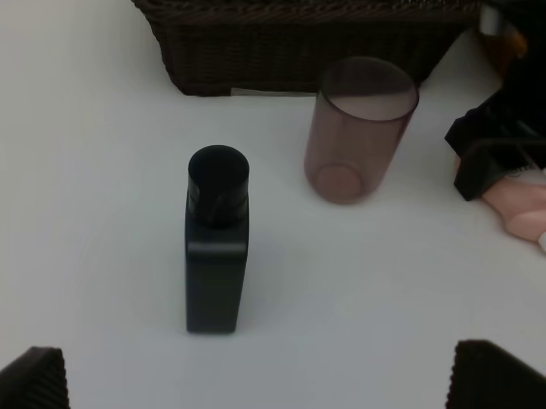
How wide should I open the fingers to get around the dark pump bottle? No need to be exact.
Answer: 3 centimeters
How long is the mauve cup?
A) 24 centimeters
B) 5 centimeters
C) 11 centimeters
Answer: C
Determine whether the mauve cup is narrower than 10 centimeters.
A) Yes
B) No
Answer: A
